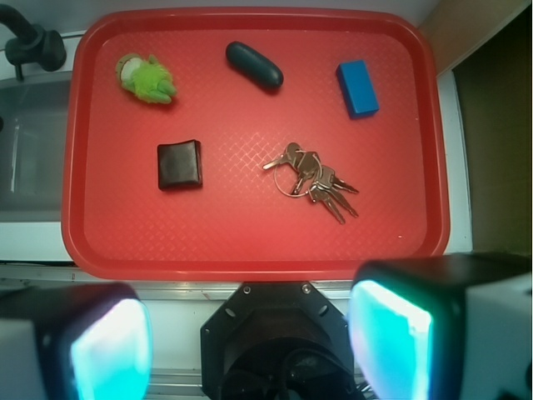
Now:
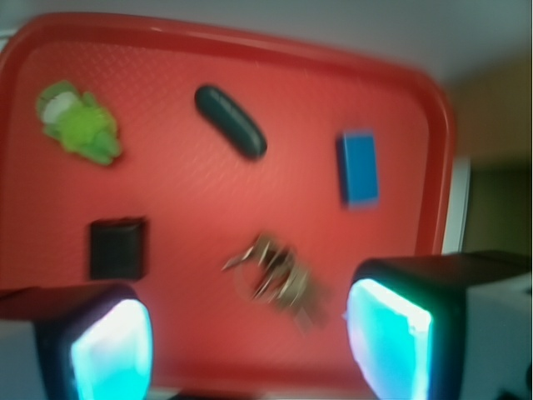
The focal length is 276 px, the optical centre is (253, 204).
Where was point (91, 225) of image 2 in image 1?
[157, 148]
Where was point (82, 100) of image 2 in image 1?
[148, 60]
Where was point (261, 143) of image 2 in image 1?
[279, 76]
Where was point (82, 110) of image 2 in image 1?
[149, 66]
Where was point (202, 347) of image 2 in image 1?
[253, 244]
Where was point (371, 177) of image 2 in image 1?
[369, 90]
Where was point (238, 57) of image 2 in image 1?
[252, 26]
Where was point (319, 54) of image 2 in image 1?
[310, 13]
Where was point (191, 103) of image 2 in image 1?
[223, 61]
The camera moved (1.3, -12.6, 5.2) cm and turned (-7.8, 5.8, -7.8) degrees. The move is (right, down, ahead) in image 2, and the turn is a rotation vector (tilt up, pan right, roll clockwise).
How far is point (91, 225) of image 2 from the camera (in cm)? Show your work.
In image 1: (157, 148)
Lens distortion: small
Without the rotation = (157, 148) rotated by (7.8, -5.8, 7.8) degrees = (132, 88)
Parallax in y = 88 - 225 = -137 px
Pixels from centre = 88 - 204 = -116 px
Depth = (focal length · move down - pixels from centre · move ahead) / parallax = (276 · (-12.6) - (-116) · 5.2) / (-137) = (-3477.6 - (-603.2)) / (-137) = -2874.4 / (-137) = 21.0 cm
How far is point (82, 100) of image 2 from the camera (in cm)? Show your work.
In image 1: (148, 60)
Lens distortion: too large to triangulate
Depth ≈ 19.4 cm
